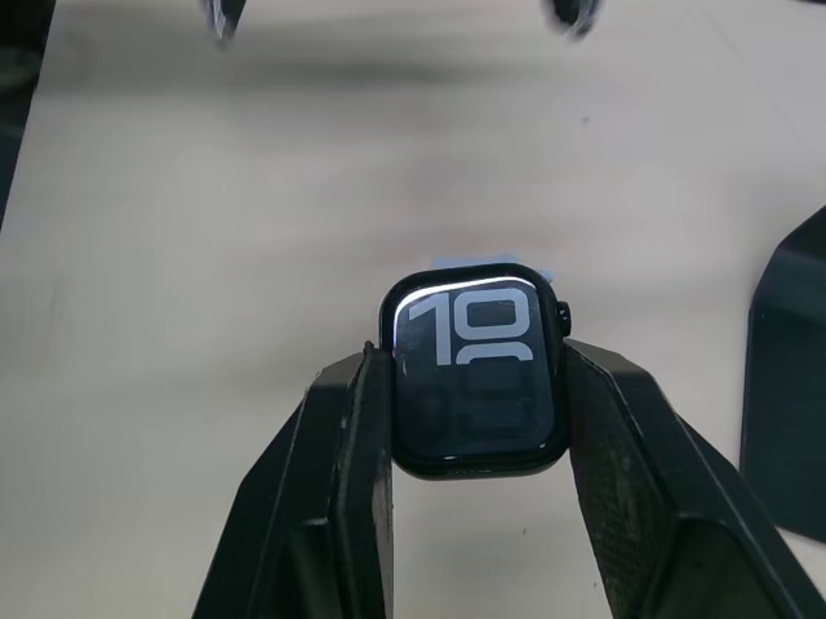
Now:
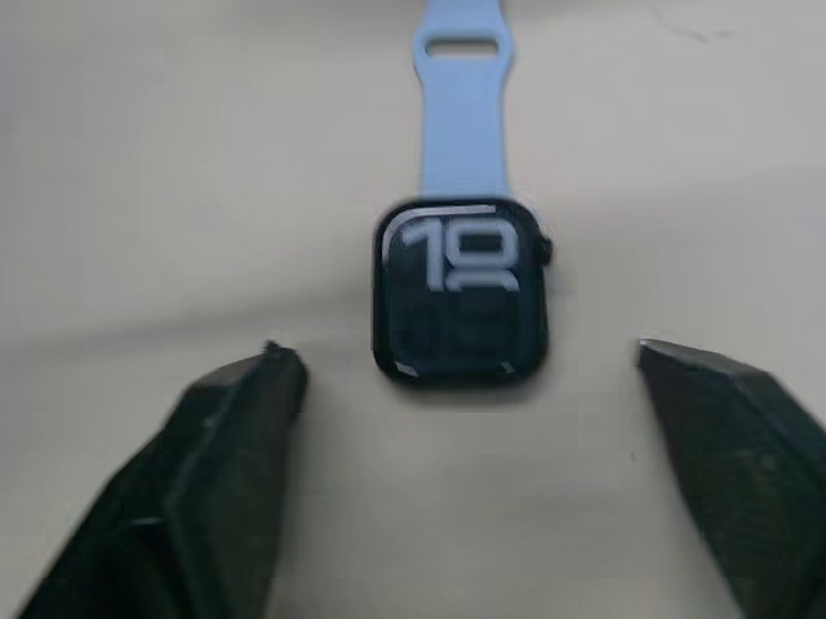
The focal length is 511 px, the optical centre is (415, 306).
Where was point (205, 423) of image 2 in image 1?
on the gripper
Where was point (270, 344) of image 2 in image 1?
on the gripper
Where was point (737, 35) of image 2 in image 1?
[558, 253]
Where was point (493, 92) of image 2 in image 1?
hidden
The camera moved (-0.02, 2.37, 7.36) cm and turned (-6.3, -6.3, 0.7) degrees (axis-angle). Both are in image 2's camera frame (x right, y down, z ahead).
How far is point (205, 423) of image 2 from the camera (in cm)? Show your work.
Same point in image 1: it moves with the camera, so can't triangulate
Estimated depth ≈ 6.4 cm
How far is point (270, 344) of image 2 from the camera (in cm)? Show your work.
Same point in image 1: it moves with the camera, so can't triangulate
Estimated depth ≈ 10.1 cm
